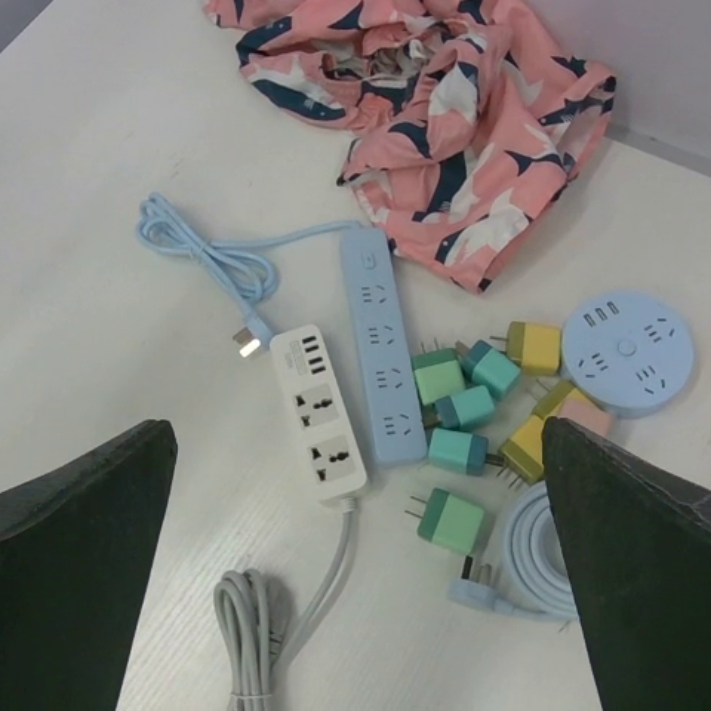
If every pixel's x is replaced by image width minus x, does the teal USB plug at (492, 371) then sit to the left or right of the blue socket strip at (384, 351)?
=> left
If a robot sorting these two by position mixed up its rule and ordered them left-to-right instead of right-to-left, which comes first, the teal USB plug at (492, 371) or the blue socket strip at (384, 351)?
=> the blue socket strip
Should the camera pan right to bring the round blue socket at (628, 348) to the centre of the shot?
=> yes
